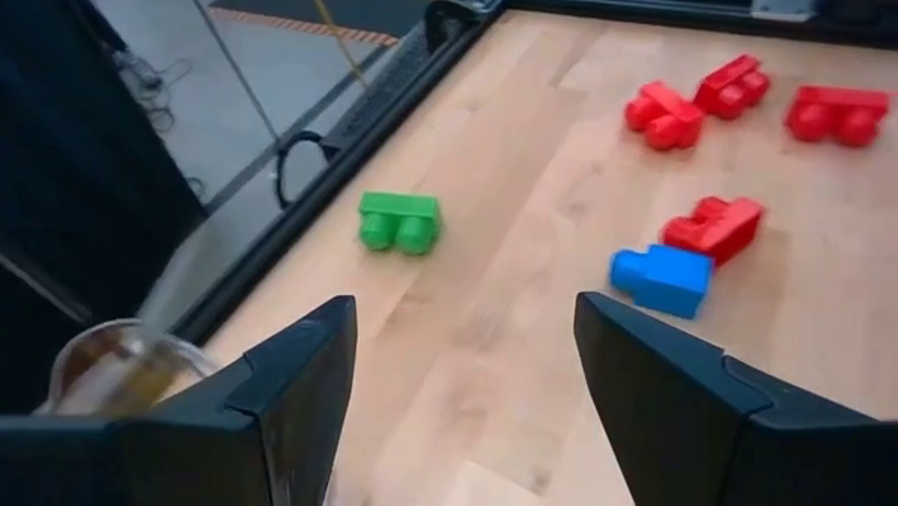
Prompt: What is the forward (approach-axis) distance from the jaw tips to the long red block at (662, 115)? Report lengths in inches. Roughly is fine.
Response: 14 inches

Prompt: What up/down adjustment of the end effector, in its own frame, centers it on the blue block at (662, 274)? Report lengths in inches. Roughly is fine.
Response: 3 inches down

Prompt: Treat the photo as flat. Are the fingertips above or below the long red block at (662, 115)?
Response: Below

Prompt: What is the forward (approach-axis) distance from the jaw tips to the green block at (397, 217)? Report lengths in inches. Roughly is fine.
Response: 11 inches

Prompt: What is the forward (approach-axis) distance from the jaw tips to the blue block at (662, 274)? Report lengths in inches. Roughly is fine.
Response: 8 inches

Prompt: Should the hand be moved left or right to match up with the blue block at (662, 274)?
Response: Right

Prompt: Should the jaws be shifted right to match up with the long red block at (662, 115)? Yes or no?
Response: Yes

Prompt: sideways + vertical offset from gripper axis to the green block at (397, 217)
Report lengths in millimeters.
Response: 29 millimeters left; 60 millimeters down

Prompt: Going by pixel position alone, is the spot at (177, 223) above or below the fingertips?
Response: Above

